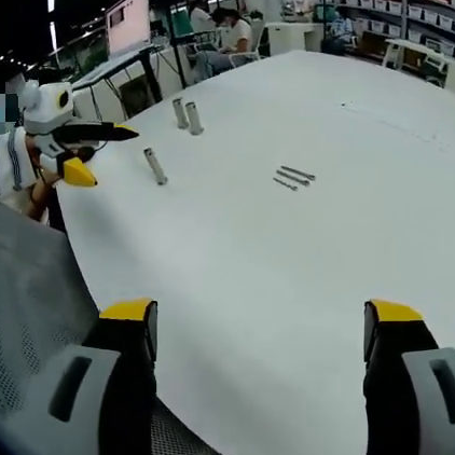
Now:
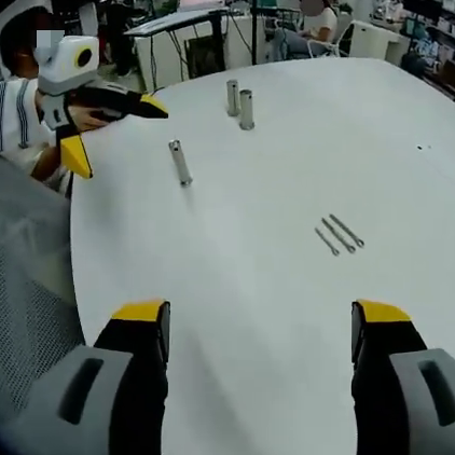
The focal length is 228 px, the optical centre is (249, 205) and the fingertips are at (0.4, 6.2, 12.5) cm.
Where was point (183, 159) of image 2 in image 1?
[157, 162]
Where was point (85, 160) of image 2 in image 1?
[89, 172]
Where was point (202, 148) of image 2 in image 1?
[167, 155]
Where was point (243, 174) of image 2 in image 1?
[205, 163]
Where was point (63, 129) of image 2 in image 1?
[62, 155]
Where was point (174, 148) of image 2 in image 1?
[148, 153]
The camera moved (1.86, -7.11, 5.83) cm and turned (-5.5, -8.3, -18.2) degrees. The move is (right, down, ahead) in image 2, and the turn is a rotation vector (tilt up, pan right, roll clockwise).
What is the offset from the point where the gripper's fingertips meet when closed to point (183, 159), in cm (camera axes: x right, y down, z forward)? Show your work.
Match in image 1: (157, 162)
Lens distortion: too large to triangulate
Depth ≈ 25.8 cm
Right of the camera ≈ -7.7 cm
Down from the camera ≈ -5.5 cm
Offset = (right, down, depth) − fingertips = (-7.7, -5.5, 25.8) − (0.4, 6.2, 12.5) = (-8.1, -11.7, 13.3) cm
If I closed now, would that point be between the fingertips? no
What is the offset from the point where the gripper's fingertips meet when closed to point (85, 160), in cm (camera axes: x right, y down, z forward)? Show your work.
Match in image 1: (89, 172)
Lens distortion: large, but it mostly cancels out here
Without the rotation = (89, 172) rotated by (5.5, 8.3, 18.2) degrees = (150, 112)
Shift in x = 150 − 85 = 65 px
Pixels from centre = 150 − 249 = -99 px
Depth = (focal length × move right − pixels from centre × move ahead) / shift = (228 × 1.86 − (-99) × 5.83) / 65 = (424.08 − (-577.17)) / 65 = 1001.25 / 65 = 15.4 cm
Right of the camera ≈ -13.8 cm
Down from the camera ≈ -3.8 cm
Offset = (right, down, depth) − fingertips = (-13.8, -3.8, 15.4) − (0.4, 6.2, 12.5) = (-14.2, -10.0, 2.9) cm
If I closed now, would that point be between the fingertips? no
